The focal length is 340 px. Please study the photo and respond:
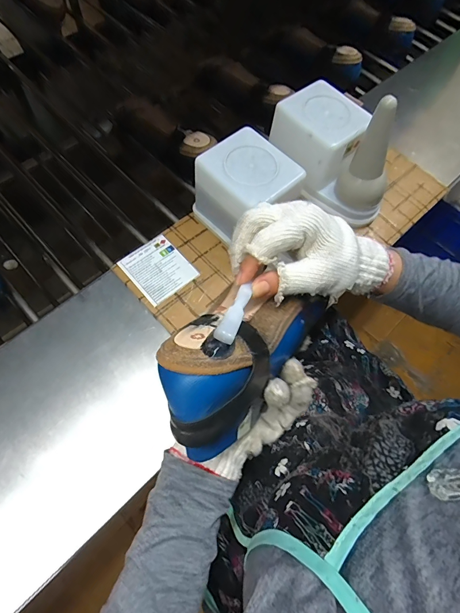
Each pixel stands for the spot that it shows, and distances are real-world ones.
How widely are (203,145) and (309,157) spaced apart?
172 millimetres

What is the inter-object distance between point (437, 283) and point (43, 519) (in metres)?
0.450

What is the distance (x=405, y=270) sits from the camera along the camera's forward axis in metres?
0.317

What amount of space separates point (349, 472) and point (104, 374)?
0.973 ft

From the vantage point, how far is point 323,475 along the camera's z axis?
0.222m

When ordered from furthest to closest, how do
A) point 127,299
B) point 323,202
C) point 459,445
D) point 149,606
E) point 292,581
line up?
point 323,202
point 127,299
point 149,606
point 459,445
point 292,581

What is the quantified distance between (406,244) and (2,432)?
1374 mm

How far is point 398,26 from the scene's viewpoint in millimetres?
766

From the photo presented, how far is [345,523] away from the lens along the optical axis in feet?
0.606

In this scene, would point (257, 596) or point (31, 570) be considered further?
point (31, 570)

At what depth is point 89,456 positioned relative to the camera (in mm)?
369

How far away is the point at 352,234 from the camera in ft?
0.936

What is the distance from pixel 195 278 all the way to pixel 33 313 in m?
0.235

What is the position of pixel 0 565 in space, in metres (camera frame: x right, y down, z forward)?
(-0.218, 0.246, 0.324)

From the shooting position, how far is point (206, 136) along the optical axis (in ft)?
1.809

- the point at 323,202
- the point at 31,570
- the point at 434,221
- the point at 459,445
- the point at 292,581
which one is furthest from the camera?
the point at 434,221

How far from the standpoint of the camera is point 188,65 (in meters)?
0.881

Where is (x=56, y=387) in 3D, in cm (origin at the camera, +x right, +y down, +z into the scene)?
(-20.1, 9.4, 39.6)

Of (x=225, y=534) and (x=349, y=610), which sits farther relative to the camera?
(x=225, y=534)

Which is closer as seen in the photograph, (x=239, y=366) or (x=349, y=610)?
(x=349, y=610)

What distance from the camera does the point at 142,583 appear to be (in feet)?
0.860

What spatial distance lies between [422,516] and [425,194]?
0.536 m

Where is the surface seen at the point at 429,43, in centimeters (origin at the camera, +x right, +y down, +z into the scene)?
(49.8, -65.7, 85.5)
